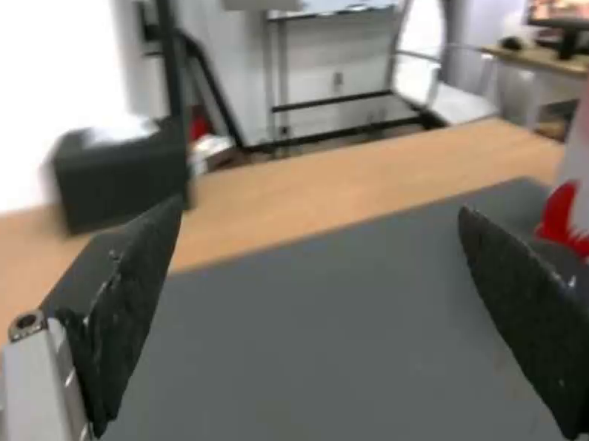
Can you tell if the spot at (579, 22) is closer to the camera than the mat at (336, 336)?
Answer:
no
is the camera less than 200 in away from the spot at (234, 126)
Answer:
yes
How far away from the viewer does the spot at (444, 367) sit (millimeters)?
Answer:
About 362 mm from the camera.
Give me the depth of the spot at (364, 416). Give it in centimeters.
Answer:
Around 32.6 cm.
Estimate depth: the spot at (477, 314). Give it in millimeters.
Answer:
About 414 mm from the camera.
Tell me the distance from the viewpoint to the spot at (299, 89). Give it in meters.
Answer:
Approximately 3.055 m.
